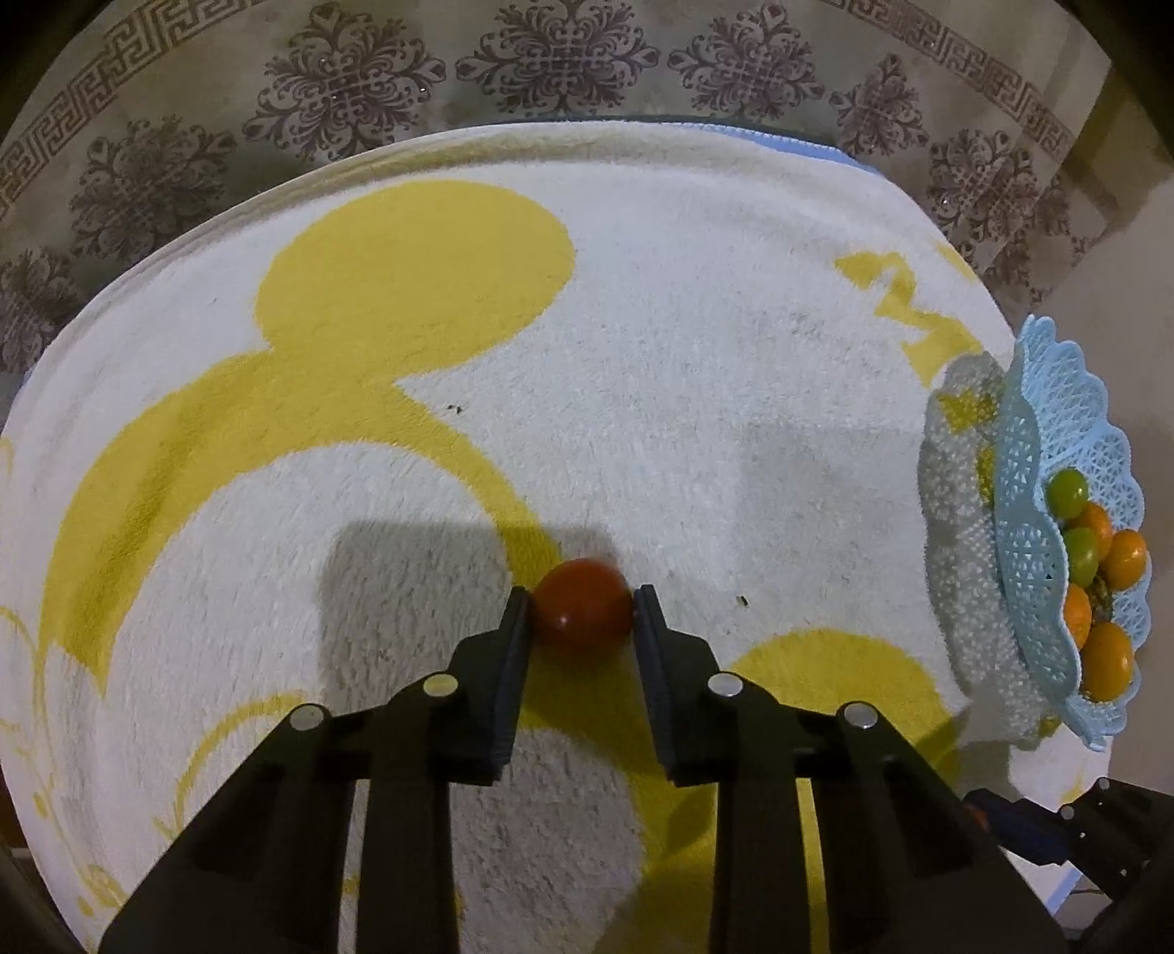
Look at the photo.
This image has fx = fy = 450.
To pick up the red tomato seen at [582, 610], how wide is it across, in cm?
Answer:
Best guess: 2.6cm.
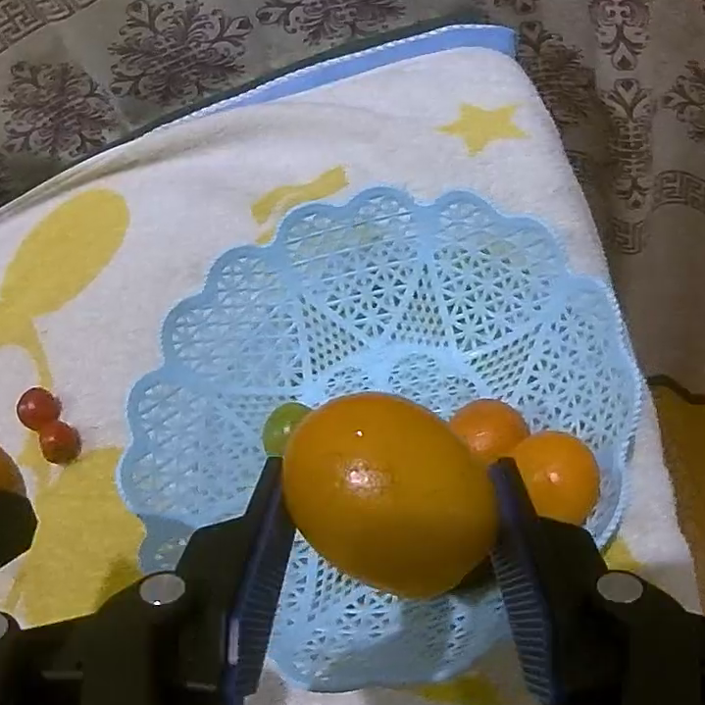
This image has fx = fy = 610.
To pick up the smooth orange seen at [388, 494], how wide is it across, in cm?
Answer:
Best guess: 4.3cm.
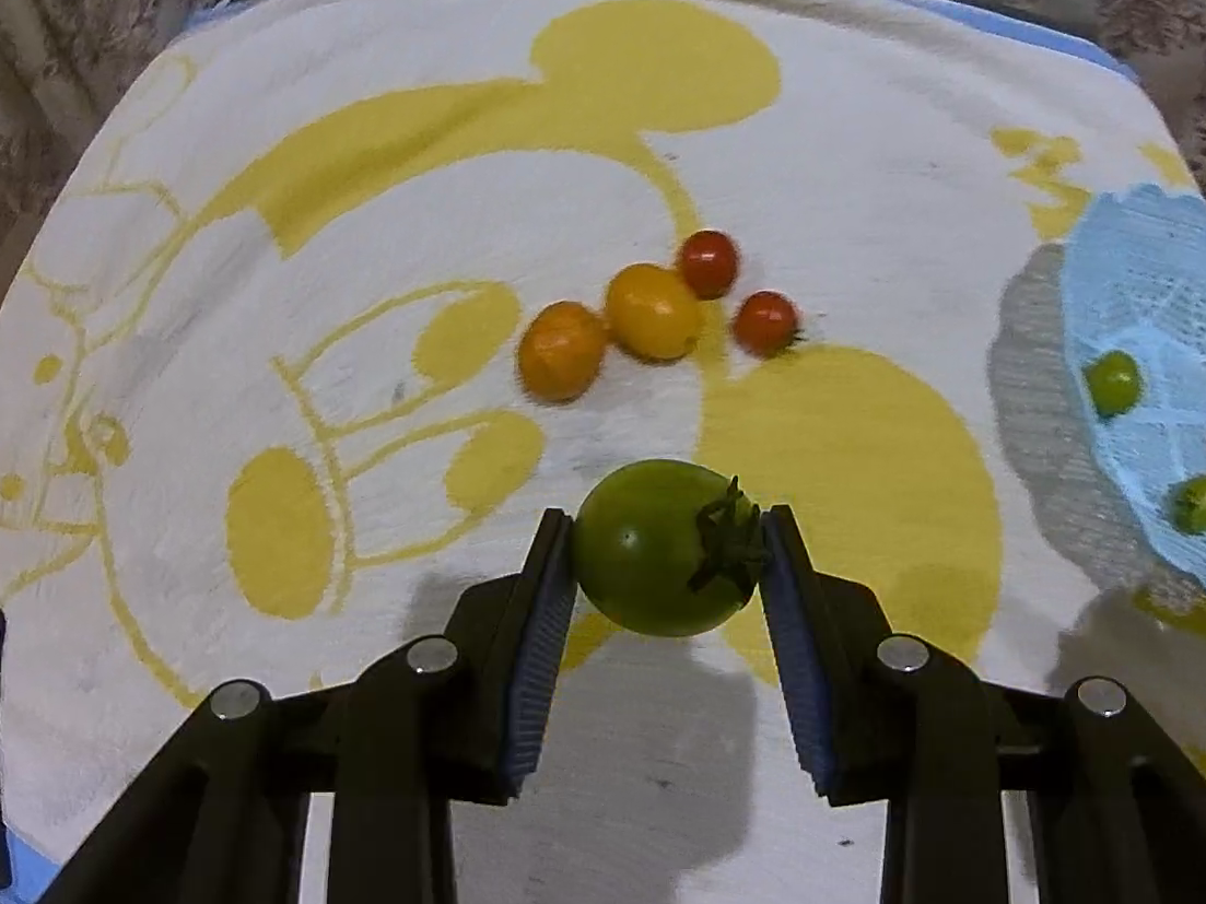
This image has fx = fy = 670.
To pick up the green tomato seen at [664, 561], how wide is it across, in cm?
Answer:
Best guess: 3.2cm.
